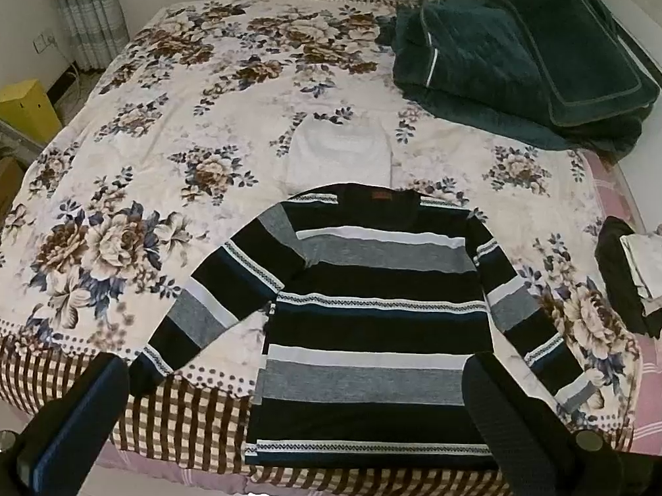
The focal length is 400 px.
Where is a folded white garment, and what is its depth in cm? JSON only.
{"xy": [341, 149], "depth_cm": 93.1}
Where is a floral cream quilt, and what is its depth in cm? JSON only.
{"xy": [173, 133], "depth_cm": 100.6}
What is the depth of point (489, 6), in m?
1.061
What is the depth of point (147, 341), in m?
0.688
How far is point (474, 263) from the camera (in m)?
0.774
